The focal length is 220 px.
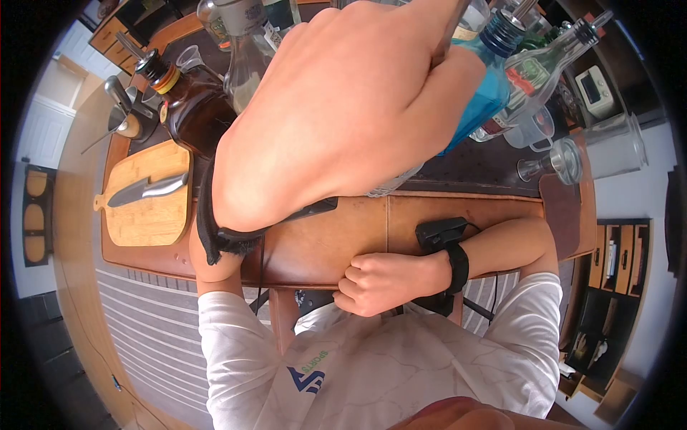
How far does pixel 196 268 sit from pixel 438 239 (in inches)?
11.93

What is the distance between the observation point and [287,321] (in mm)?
549

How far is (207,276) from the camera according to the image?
0.706 feet

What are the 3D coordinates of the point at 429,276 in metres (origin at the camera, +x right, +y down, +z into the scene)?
(0.097, 0.065, 0.245)

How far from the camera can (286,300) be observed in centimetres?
56.0

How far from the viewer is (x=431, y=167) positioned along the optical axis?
301mm

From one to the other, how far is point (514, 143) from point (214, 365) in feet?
1.856

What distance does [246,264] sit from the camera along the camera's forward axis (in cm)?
28.0

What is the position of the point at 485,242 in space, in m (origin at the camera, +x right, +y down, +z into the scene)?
(0.185, 0.028, 0.253)

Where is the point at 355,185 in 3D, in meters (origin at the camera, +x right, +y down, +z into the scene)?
(0.003, -0.014, 0.085)

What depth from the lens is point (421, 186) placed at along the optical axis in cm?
29.8

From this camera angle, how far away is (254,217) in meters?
0.086

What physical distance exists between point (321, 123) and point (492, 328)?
15.18 inches

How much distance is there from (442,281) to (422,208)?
4.15 inches

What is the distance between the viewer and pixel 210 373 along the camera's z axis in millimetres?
159

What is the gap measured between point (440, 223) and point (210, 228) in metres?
0.261

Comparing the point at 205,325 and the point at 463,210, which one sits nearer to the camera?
the point at 205,325

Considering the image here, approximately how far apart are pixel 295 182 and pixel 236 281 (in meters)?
0.227

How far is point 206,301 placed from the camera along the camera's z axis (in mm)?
201
